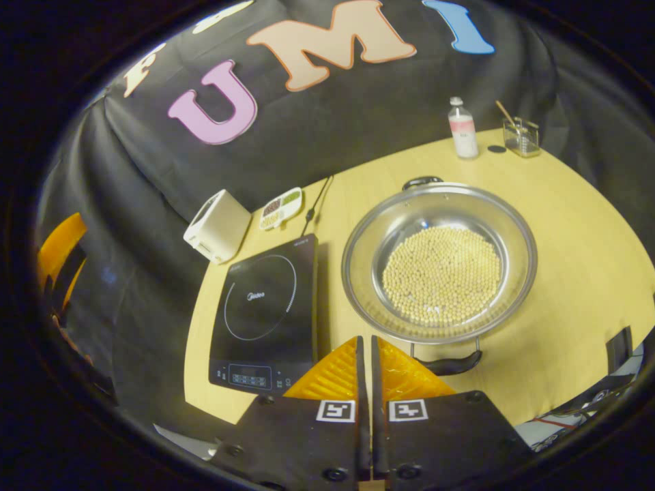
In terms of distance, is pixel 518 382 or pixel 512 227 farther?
pixel 512 227

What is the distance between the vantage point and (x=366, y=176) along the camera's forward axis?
1.960 ft

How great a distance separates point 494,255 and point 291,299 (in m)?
0.340

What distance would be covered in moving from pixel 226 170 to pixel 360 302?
661 millimetres

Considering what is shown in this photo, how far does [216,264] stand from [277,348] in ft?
1.769

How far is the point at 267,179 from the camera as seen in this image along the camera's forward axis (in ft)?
2.282

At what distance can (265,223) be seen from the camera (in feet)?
2.161

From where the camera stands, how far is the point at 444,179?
1.430 ft

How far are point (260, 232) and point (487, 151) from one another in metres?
0.742

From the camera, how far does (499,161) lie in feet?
1.264

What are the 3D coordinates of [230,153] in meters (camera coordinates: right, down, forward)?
(-0.325, -0.332, 0.598)

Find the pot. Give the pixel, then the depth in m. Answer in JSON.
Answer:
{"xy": [439, 262], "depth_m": 0.315}

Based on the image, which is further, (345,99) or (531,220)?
(345,99)

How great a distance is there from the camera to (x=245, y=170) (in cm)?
65.7

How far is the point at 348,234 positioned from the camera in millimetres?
467

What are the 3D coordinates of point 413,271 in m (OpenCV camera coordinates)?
(0.138, 0.048, 0.329)

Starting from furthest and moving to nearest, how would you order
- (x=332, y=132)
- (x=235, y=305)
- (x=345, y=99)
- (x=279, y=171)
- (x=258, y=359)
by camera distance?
(x=279, y=171), (x=332, y=132), (x=345, y=99), (x=235, y=305), (x=258, y=359)

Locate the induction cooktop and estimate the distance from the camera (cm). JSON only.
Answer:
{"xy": [265, 307], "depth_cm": 36.0}

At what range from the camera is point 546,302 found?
177mm

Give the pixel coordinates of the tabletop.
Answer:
[581, 273]
